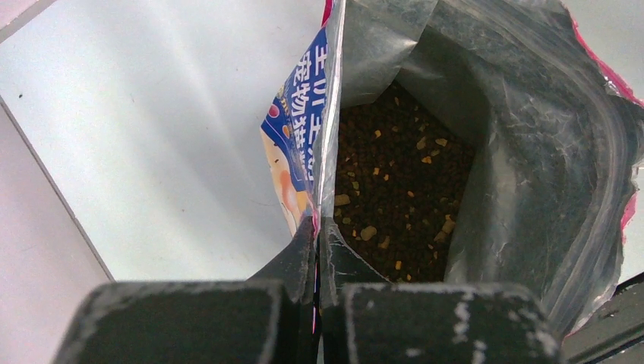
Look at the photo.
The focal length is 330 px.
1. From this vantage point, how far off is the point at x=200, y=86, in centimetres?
42.9
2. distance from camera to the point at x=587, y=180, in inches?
5.5
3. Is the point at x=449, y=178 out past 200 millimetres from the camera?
Yes.
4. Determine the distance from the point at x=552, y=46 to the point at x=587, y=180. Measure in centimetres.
6.0
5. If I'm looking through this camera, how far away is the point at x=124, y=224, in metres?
0.453
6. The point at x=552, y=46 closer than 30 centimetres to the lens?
Yes.
